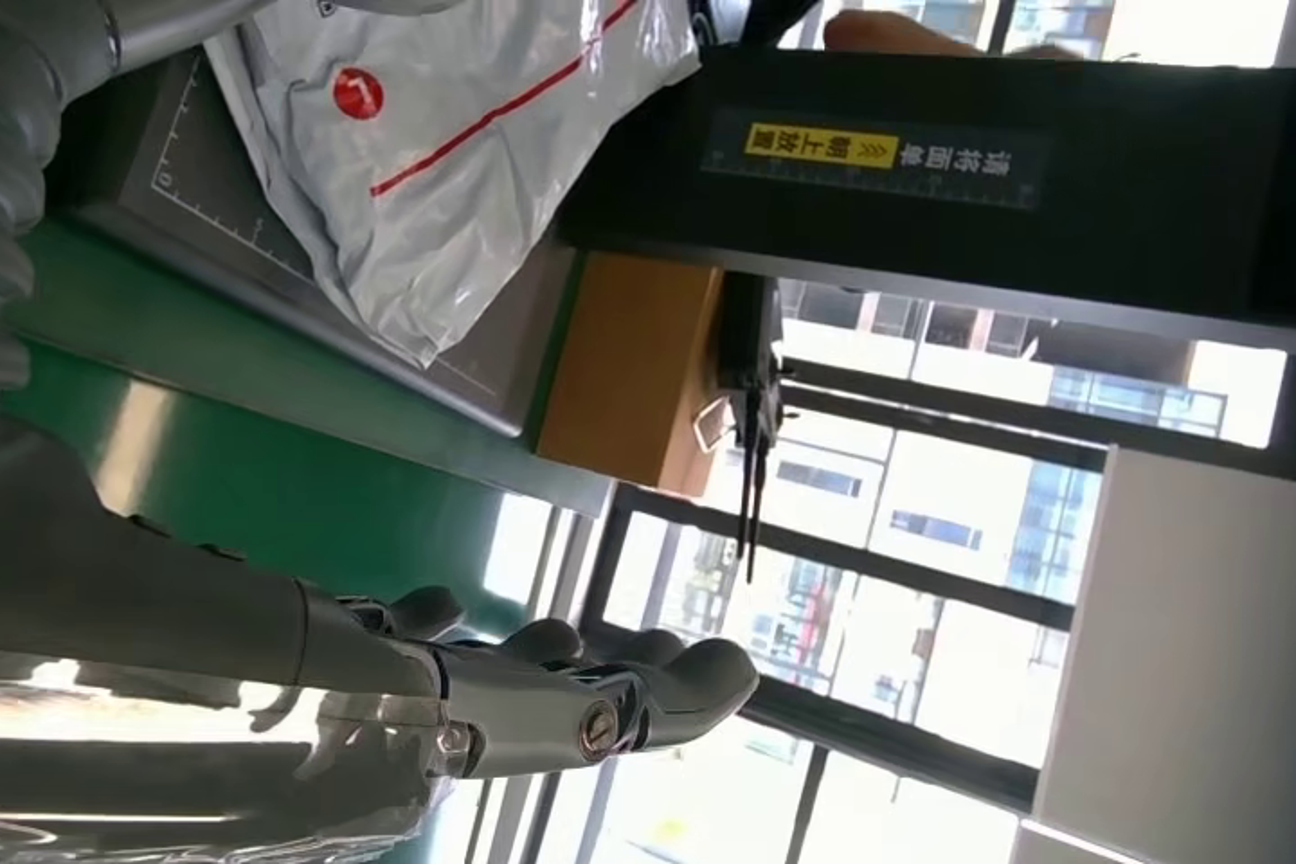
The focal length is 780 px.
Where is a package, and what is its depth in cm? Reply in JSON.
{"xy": [425, 121], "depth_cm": 32.7}
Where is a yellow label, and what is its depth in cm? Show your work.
Location: (791, 143)
Edges: (748, 137), (895, 153)
Span in the image = √((895 − 748)² + (153 − 137)²) = 148 px
Real span ≈ 9.4 cm
Depth = focal length × real span / span in the image = 780 × 9.4 / 148 = 49.5 cm
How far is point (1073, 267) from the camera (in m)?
0.44
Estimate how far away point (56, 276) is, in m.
0.27
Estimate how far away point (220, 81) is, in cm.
27.9
